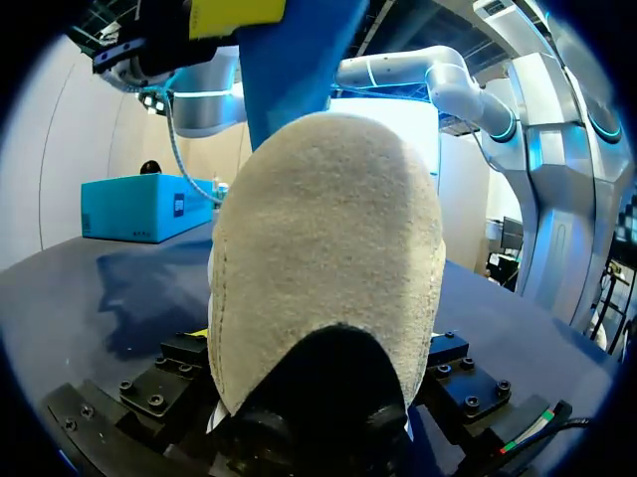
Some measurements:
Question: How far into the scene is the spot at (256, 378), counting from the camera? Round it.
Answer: 2 in

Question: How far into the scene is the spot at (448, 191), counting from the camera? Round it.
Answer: 82 in

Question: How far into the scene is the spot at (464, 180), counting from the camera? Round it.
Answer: 80 in

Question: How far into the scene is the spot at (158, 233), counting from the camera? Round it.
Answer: 13 in

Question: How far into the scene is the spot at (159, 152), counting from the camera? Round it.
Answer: 70 in

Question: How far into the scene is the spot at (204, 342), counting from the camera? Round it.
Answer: 3 in

